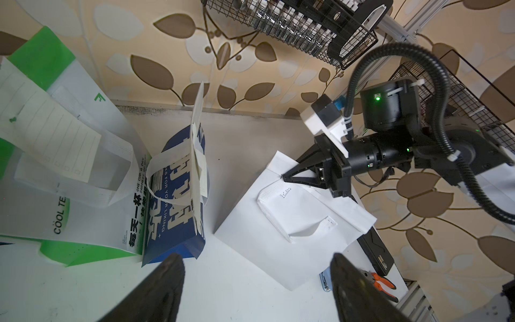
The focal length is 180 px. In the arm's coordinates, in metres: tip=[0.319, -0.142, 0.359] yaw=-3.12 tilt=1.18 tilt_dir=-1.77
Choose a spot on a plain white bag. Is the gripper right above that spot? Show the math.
Plain white bag: at (292, 239)
Going straight down, the gripper lands at: (174, 295)
Offset right in the image ~ 0.169 m
Offset up in the image ~ 0.074 m
Image right, in the arm's axes = (cos(yaw), sin(yaw)) = (cos(-3.12), sin(-3.12)) = (-1.000, -0.022)
Image up, in the arm's axes = (-sin(yaw), cos(yaw)) = (0.022, -1.000)
Move = offset right * image right + offset up * image up = 0.169 * (-1.000, -0.022) + 0.074 * (0.022, -1.000) = (-0.167, -0.078) m
Goal = tip + move = (0.319, -0.142) + (-0.167, -0.078) = (0.152, -0.220) m
Distance to move = sqrt((-0.167)**2 + (-0.078)**2) = 0.184 m
Lined up (within 0.02 m)? 0.184 >= 0.02, so no
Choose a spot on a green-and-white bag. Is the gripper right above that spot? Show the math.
Green-and-white bag: at (69, 200)
Going straight down, the gripper lands at: (174, 295)
Offset right in the image ~ -0.150 m
Offset up in the image ~ 0.071 m
Image right, in the arm's axes = (cos(yaw), sin(yaw)) = (cos(-3.12), sin(-3.12)) = (-1.000, -0.022)
Image up, in the arm's axes = (-sin(yaw), cos(yaw)) = (0.022, -1.000)
Move = offset right * image right + offset up * image up = -0.150 * (-1.000, -0.022) + 0.071 * (0.022, -1.000) = (0.152, -0.068) m
Goal = tip + move = (0.319, -0.142) + (0.152, -0.068) = (0.471, -0.210) m
Distance to move = sqrt(0.152**2 + (-0.068)**2) = 0.167 m
Lined up (within 0.02 m)? 0.167 >= 0.02, so no
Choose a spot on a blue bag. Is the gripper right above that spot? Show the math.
Blue bag: at (175, 217)
Going straight down, the gripper lands at: (174, 295)
Offset right in the image ~ -0.037 m
Offset up in the image ~ 0.085 m
Image right, in the arm's axes = (cos(yaw), sin(yaw)) = (cos(-3.12), sin(-3.12)) = (-1.000, -0.022)
Image up, in the arm's axes = (-sin(yaw), cos(yaw)) = (0.022, -1.000)
Move = offset right * image right + offset up * image up = -0.037 * (-1.000, -0.022) + 0.085 * (0.022, -1.000) = (0.039, -0.084) m
Goal = tip + move = (0.319, -0.142) + (0.039, -0.084) = (0.358, -0.226) m
Distance to move = sqrt(0.039**2 + (-0.084)**2) = 0.093 m
Lined up (within 0.02 m)? 0.093 >= 0.02, so no
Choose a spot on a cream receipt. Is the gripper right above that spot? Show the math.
Cream receipt: at (50, 131)
Going straight down, the gripper lands at: (174, 295)
Offset right in the image ~ -0.183 m
Offset up in the image ~ 0.123 m
Image right, in the arm's axes = (cos(yaw), sin(yaw)) = (cos(-3.12), sin(-3.12)) = (-1.000, -0.022)
Image up, in the arm's axes = (-sin(yaw), cos(yaw)) = (0.022, -1.000)
Move = offset right * image right + offset up * image up = -0.183 * (-1.000, -0.022) + 0.123 * (0.022, -1.000) = (0.186, -0.119) m
Goal = tip + move = (0.319, -0.142) + (0.186, -0.119) = (0.505, -0.261) m
Distance to move = sqrt(0.186**2 + (-0.119)**2) = 0.221 m
Lined up (within 0.02 m)? 0.221 >= 0.02, so no
